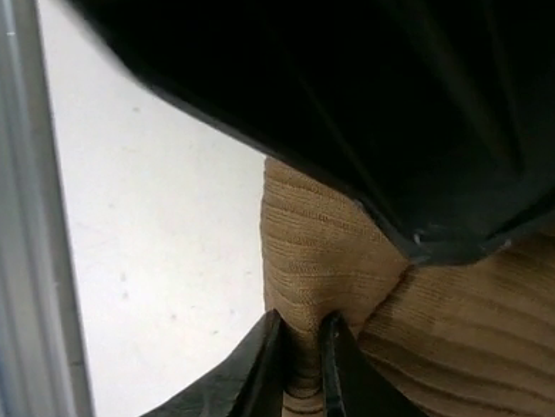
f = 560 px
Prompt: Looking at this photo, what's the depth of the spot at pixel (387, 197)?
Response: Maybe 8.4 centimeters.

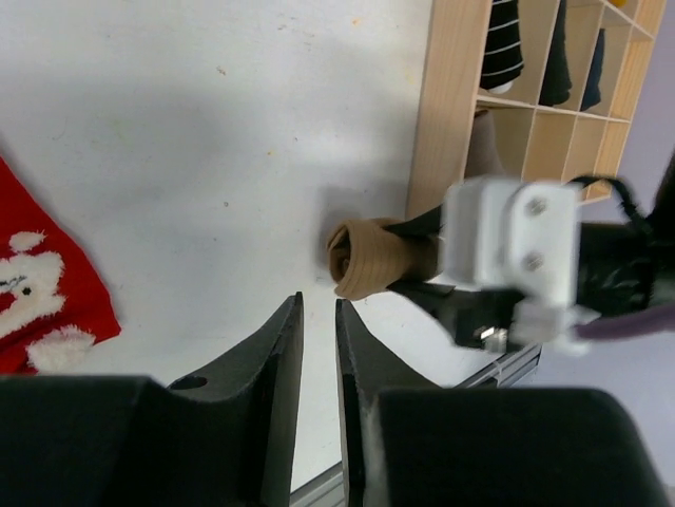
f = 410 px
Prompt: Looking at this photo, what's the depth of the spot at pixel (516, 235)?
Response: Maybe 14.2 centimeters.

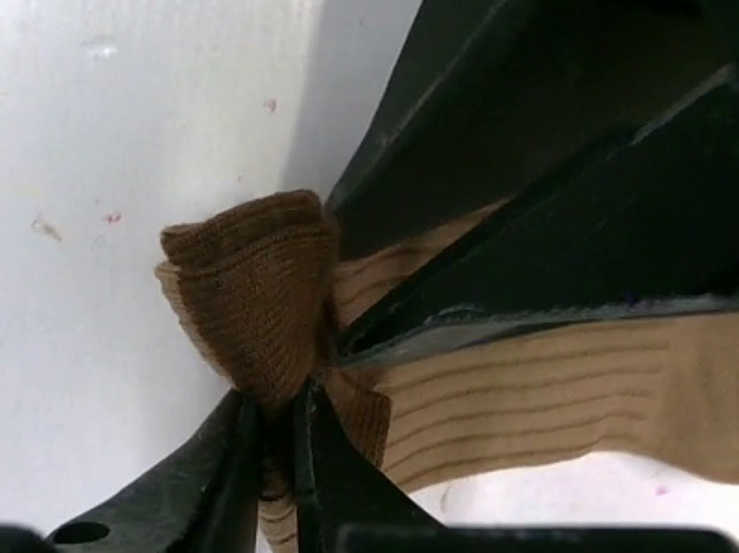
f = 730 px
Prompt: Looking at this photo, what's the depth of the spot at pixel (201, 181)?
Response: Maybe 16.1 centimeters.

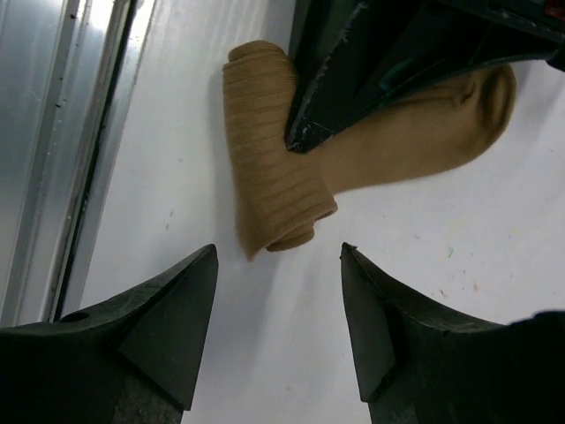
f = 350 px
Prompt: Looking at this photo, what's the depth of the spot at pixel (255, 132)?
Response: Maybe 15.5 centimeters.

